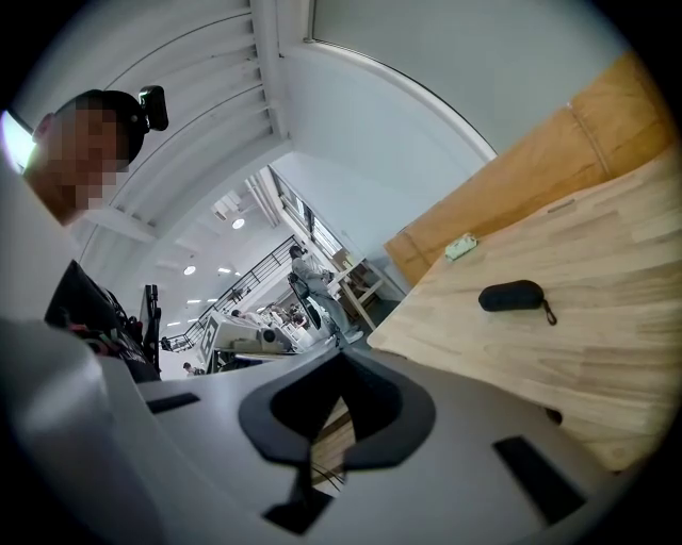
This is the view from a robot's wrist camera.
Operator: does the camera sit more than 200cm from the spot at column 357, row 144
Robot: No.
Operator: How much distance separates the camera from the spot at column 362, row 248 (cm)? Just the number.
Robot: 216.2
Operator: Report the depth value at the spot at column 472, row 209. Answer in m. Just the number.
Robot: 0.646
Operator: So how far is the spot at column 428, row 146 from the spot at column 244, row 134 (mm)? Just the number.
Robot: 1854
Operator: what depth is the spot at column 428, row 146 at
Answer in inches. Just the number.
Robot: 25.2
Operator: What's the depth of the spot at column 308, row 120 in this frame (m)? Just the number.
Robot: 1.161
